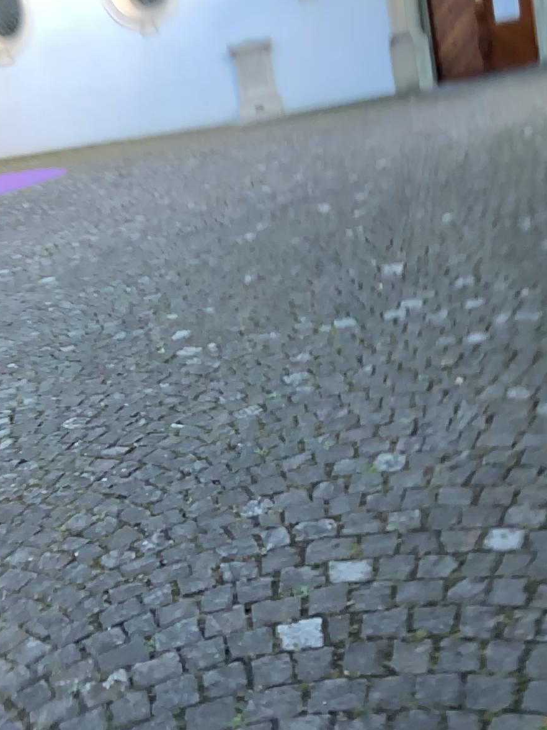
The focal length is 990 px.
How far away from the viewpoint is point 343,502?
8.73ft

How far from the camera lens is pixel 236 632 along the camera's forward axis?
7.25 ft

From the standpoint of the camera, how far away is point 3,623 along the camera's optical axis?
2493 millimetres

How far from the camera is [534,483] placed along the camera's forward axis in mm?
2494

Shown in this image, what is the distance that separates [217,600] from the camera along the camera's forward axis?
7.76 feet

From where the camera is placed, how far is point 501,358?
3.35 metres

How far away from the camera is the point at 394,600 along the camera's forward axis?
2167 millimetres

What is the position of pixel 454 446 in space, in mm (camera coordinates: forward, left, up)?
(2800, -508, -227)

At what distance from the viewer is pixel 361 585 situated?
225 cm

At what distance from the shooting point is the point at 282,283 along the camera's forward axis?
4.95 m
